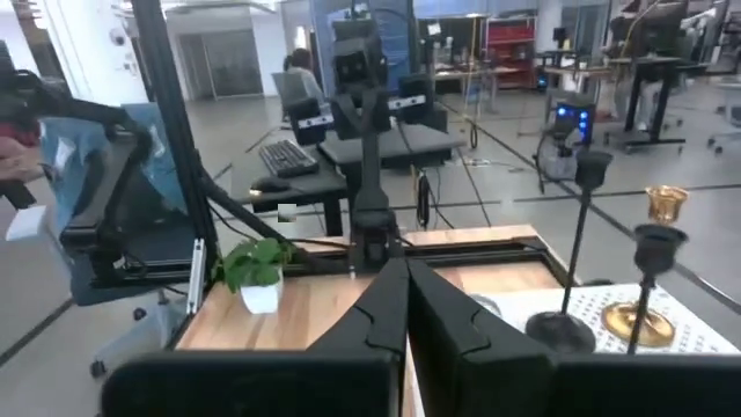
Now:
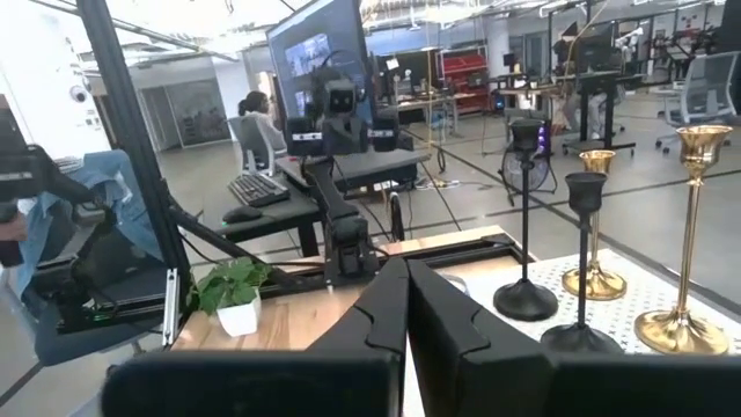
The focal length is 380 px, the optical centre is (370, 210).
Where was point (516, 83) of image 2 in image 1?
[564, 62]
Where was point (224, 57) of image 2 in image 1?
[261, 7]
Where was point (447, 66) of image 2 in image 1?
[492, 36]
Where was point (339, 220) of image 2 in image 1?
[366, 212]
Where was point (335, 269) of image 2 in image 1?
[359, 254]
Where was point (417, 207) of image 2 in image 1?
[444, 185]
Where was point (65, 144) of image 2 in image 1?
[103, 89]
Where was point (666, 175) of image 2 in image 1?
[714, 178]
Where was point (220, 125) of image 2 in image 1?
[253, 78]
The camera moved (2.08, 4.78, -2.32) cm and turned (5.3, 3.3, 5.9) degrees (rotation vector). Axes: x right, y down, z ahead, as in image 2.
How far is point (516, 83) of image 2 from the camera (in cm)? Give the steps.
Same point in image 1: (564, 62)
Lens distortion: small
Without the rotation = (564, 62) rotated by (-5.3, -3.3, -5.9) degrees = (518, 88)
Parallax in y = 88 - 83 = 5 px, too small to triangulate
Depth ≈ 492.3 cm
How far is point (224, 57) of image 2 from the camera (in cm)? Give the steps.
Same point in image 1: (261, 7)
Lens distortion: small
Without the rotation = (261, 7) rotated by (-5.3, -3.3, -5.9) degrees = (224, 60)
Parallax in y = 60 - 57 = 3 px, too small to triangulate
Depth ≈ 442.5 cm
